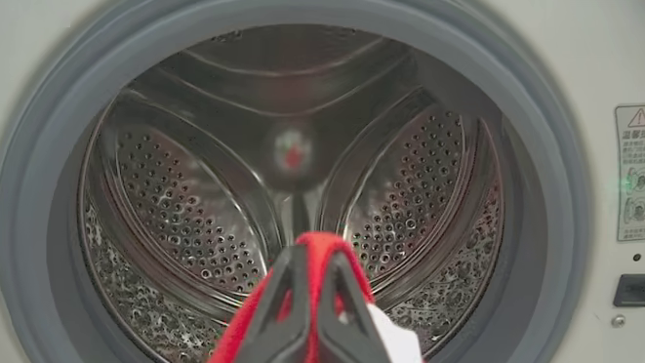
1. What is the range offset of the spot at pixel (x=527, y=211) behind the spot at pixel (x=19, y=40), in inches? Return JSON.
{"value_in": 2.0}
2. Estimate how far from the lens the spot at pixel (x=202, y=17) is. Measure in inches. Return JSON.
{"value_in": 8.2}
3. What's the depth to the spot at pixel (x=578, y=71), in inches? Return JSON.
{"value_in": 8.8}
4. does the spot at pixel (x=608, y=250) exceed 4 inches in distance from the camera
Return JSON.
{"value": true}
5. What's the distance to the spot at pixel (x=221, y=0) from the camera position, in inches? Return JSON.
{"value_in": 8.1}
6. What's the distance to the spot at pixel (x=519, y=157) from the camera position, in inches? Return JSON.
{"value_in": 9.8}
